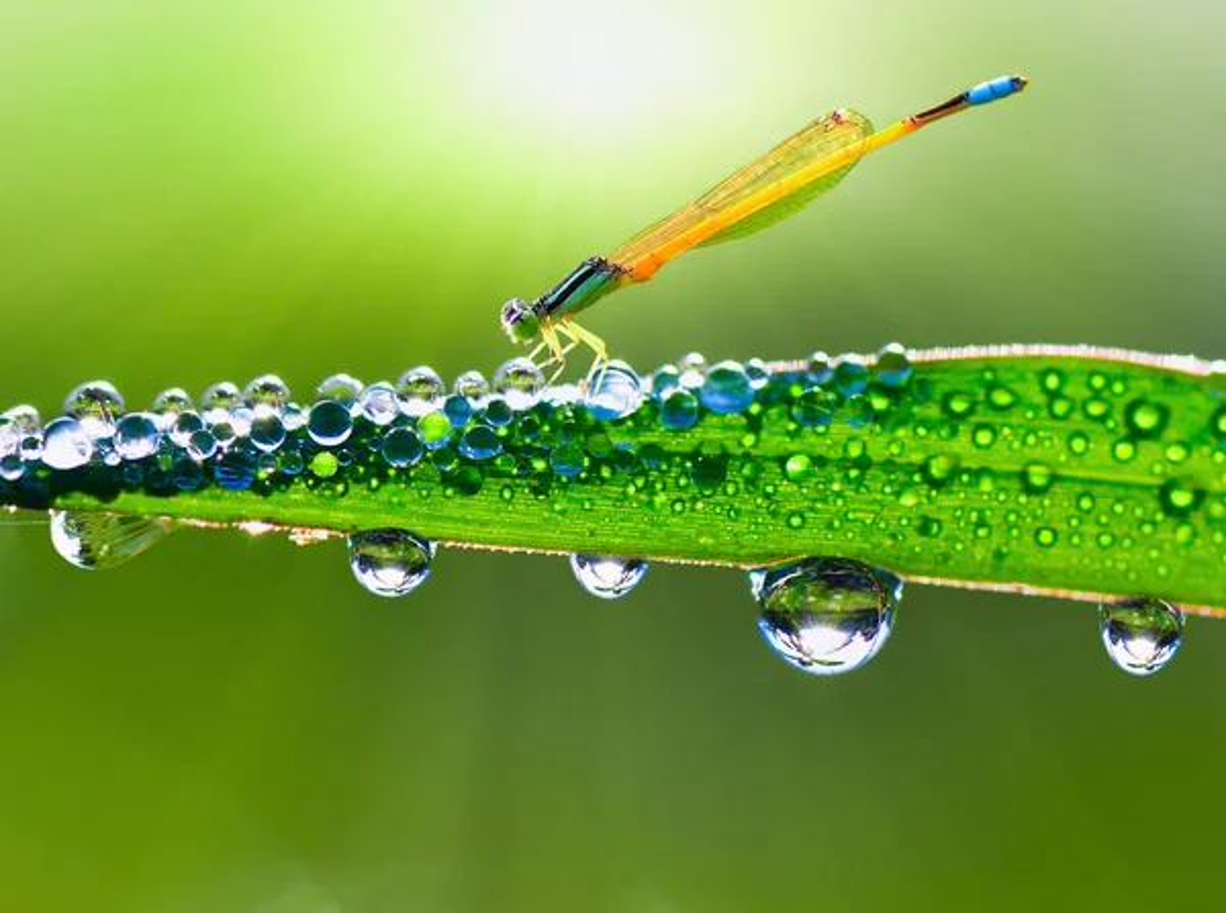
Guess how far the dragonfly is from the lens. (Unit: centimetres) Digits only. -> 7.0
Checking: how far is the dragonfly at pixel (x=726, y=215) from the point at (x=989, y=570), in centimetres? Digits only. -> 3.2
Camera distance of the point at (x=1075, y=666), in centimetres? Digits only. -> 7.1
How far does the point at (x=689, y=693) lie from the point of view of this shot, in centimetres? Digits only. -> 6.9
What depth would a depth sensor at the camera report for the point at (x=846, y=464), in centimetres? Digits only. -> 4.3
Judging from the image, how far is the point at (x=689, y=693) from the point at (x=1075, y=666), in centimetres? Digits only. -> 1.7
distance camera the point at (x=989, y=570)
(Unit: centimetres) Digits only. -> 4.1
